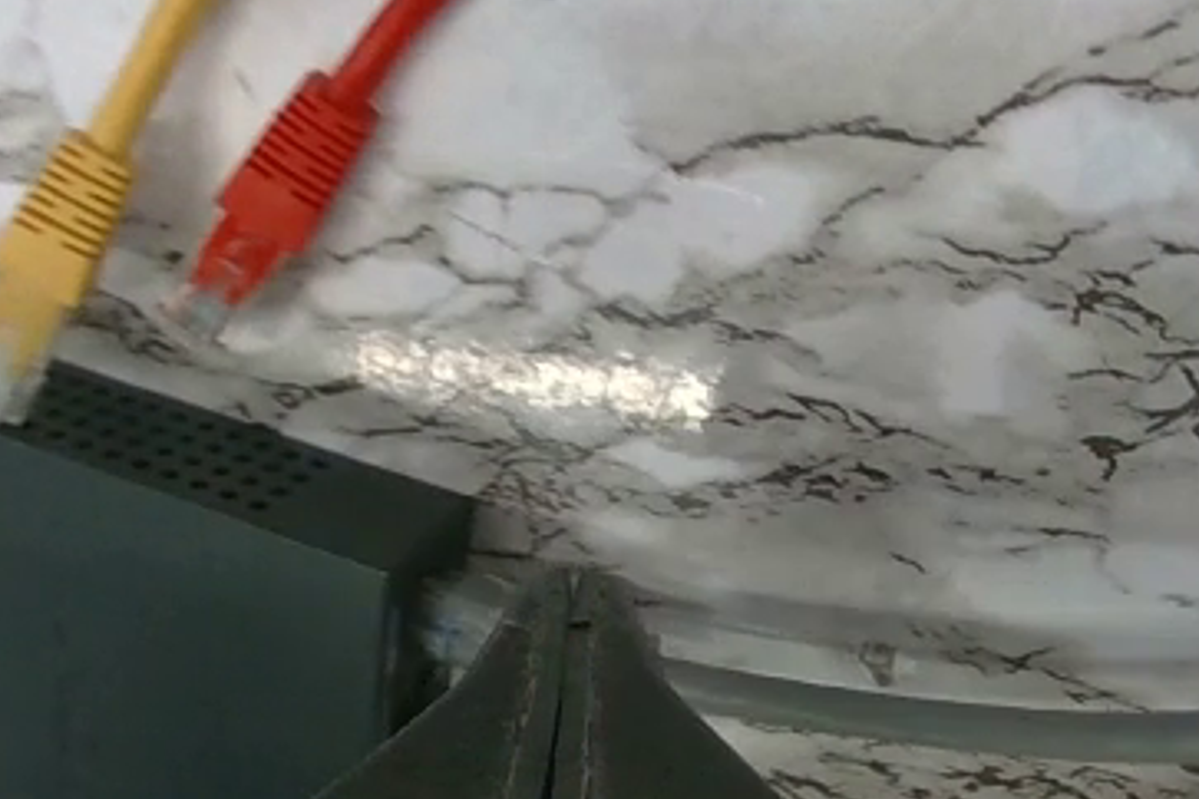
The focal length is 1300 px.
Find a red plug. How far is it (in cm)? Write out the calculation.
Position in the image: (279, 193)
Edges: (229, 185), (309, 238)
Span in the image = √((309 - 229)² + (238 - 185)²) = 96 px
Physical span ≈ 1.2 cm
Depth = focal length × physical span / span in the image = 1300 × 1.2 / 96 = 16.2 cm
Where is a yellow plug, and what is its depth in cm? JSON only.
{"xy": [44, 265], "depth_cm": 17.7}
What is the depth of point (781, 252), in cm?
16.1
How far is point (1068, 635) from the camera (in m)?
0.17
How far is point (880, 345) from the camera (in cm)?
16.1
